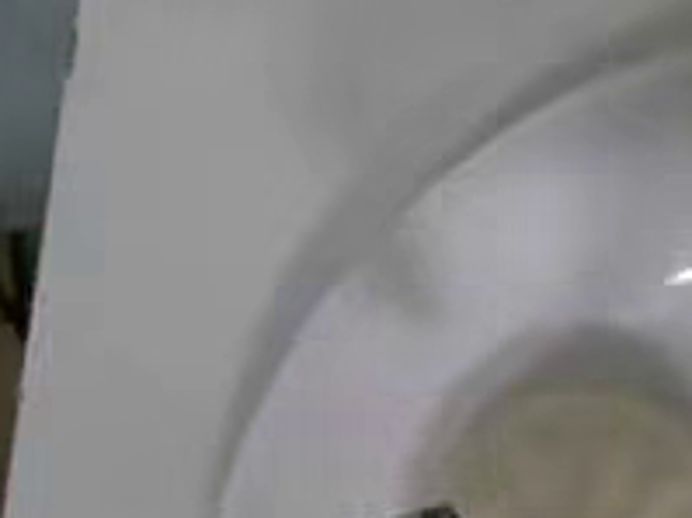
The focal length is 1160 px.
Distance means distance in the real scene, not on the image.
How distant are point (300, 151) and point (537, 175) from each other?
0.068 m

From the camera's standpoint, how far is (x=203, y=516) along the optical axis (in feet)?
1.043

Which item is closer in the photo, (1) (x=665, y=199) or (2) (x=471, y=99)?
(1) (x=665, y=199)

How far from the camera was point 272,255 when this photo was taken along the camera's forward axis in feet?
1.043

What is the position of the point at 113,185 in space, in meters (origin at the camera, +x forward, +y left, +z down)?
(0.328, 0.059, -0.019)

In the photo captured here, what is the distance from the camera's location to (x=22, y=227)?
955 mm

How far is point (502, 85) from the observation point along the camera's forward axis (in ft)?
1.008

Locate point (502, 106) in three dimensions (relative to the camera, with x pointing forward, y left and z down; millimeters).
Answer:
(307, -42, -41)

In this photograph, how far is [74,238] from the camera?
12.99 inches

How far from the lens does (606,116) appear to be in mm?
278

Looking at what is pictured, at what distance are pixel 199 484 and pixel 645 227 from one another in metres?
0.135

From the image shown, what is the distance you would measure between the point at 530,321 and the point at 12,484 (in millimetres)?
143

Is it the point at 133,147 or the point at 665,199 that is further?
the point at 133,147

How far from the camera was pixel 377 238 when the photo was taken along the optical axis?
0.287m

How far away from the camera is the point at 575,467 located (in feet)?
0.834

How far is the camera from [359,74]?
316 mm

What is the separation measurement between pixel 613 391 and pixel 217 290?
108 mm

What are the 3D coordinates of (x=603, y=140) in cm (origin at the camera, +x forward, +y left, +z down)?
(28.0, -6.3, -2.9)

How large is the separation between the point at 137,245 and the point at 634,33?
5.65 inches
